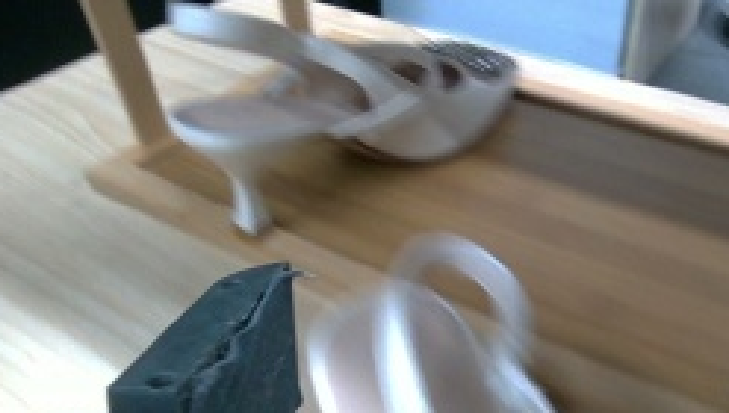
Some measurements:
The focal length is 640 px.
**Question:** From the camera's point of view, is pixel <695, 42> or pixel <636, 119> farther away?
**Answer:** pixel <695, 42>

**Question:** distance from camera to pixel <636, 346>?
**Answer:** 25.3 centimeters

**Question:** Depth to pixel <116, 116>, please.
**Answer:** 46.5 centimeters

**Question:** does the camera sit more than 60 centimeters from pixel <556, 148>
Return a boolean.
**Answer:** false

